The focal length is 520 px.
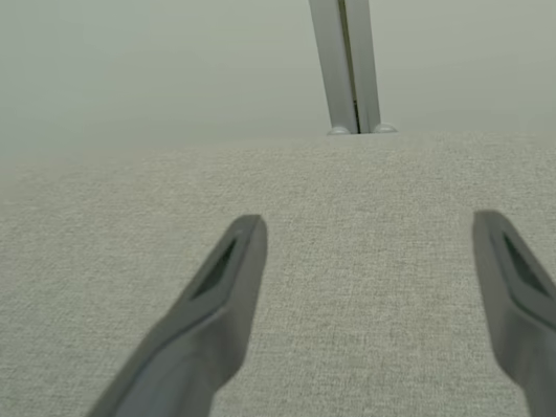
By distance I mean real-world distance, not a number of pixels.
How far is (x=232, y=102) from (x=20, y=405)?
590mm

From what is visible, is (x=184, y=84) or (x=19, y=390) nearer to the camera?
(x=19, y=390)

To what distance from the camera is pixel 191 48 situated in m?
0.76

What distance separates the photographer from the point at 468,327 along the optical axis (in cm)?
23.3

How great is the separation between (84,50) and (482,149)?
25.88 inches

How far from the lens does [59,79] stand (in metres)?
0.86

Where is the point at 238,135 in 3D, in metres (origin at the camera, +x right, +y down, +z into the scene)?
(-0.059, -0.115, 0.822)

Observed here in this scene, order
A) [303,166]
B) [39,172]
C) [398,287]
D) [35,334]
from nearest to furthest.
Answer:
[398,287]
[35,334]
[303,166]
[39,172]

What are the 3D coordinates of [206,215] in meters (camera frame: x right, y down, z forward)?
(-0.047, 0.004, 0.362)

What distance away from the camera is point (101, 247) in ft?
1.17

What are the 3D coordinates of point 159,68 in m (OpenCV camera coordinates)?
(-0.174, -0.210, 0.796)

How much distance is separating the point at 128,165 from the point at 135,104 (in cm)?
40.7

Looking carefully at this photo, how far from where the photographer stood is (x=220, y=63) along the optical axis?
0.76m

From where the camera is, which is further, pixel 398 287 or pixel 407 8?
pixel 407 8

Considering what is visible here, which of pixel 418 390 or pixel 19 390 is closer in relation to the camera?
pixel 418 390

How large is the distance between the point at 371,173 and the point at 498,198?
9.4 cm

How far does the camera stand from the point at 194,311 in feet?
0.28

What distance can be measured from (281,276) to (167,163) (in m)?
0.20

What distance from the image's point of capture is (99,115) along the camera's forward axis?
2.874 ft

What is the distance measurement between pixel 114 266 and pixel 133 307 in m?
0.05

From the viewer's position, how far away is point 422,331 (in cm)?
23.8

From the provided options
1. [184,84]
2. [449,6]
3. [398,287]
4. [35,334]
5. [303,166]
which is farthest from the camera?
[184,84]

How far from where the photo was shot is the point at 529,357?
0.08m
